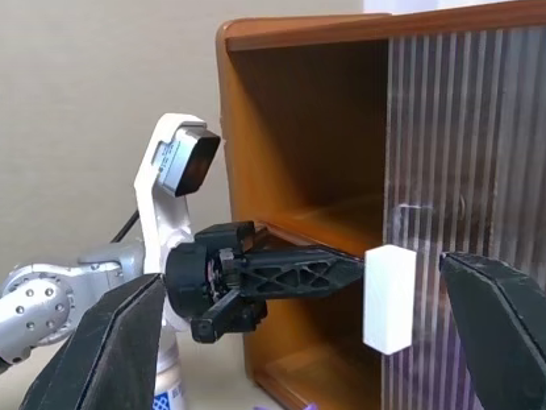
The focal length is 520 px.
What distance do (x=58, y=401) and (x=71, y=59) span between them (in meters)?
0.766

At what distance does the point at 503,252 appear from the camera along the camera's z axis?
0.803 feet

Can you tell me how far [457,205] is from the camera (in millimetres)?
260

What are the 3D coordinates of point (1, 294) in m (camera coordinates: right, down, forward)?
(-0.163, 0.054, 0.297)

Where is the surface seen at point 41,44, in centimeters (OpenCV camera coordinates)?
(-32.7, -22.7, 72.3)

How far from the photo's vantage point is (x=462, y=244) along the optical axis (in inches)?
10.24

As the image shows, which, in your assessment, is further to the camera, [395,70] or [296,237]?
[296,237]

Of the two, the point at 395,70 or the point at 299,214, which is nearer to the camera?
the point at 395,70

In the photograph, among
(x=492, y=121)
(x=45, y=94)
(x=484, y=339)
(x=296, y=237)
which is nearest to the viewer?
(x=484, y=339)

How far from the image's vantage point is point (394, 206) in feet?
0.946

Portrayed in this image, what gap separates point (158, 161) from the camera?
0.313m

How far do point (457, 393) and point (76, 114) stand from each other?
66.7cm

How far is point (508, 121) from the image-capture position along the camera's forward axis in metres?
0.236

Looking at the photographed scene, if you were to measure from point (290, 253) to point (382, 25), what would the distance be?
0.131 meters

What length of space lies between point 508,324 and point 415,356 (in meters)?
0.227

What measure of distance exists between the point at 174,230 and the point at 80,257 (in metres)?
0.063

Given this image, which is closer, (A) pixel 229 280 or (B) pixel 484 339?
(B) pixel 484 339

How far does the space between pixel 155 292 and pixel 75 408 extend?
0.128 ft

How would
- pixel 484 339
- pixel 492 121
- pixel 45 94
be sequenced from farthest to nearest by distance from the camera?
pixel 45 94 → pixel 492 121 → pixel 484 339

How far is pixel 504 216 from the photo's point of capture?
0.243 meters

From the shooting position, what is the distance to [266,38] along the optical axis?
0.353 metres

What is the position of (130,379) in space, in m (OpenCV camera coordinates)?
(-0.024, 0.029, 0.083)

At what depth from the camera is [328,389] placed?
41.4 cm
